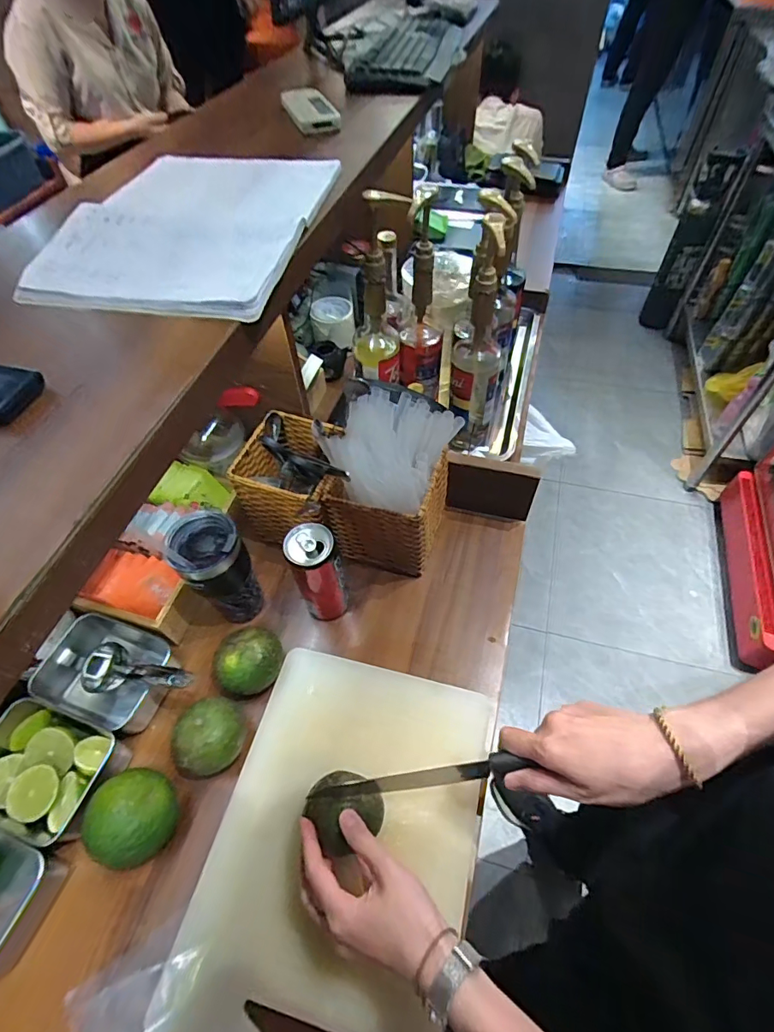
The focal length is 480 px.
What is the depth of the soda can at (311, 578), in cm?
57.4
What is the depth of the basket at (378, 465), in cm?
60.4
